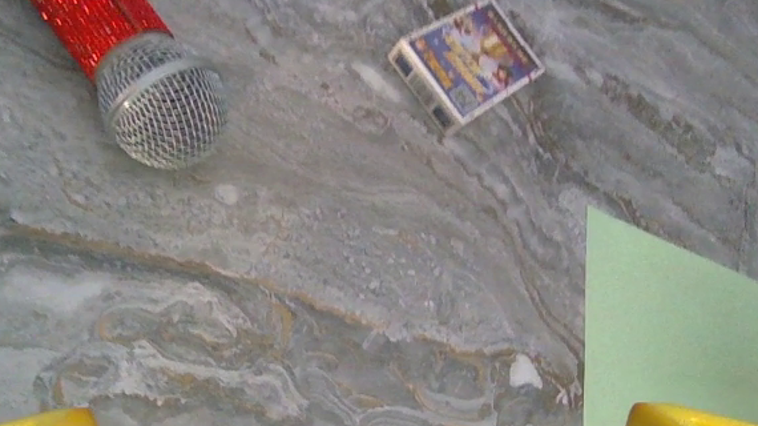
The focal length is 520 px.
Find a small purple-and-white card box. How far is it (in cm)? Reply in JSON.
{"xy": [466, 61], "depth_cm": 30.6}
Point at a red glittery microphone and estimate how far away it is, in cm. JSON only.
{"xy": [119, 39], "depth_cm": 19.9}
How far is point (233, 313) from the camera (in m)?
0.227
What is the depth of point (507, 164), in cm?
32.0
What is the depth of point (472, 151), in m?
0.312
